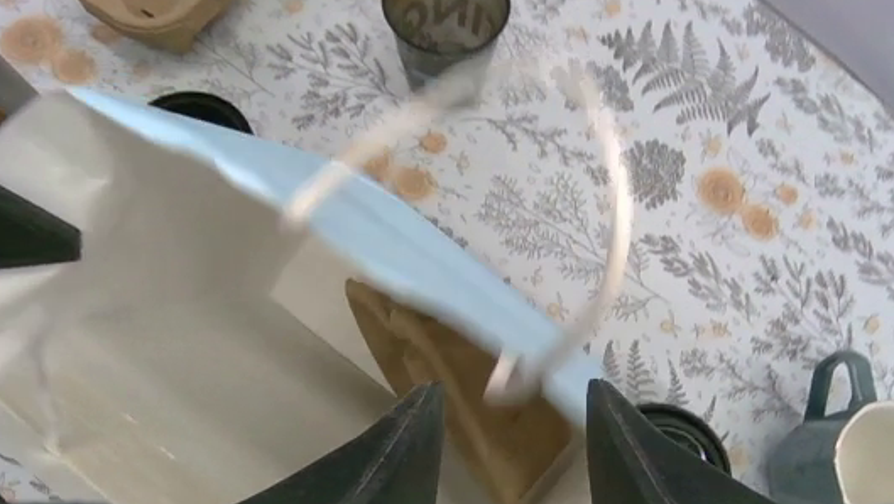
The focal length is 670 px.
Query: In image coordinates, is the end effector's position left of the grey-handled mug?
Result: Yes
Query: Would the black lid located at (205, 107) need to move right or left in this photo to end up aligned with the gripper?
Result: Right
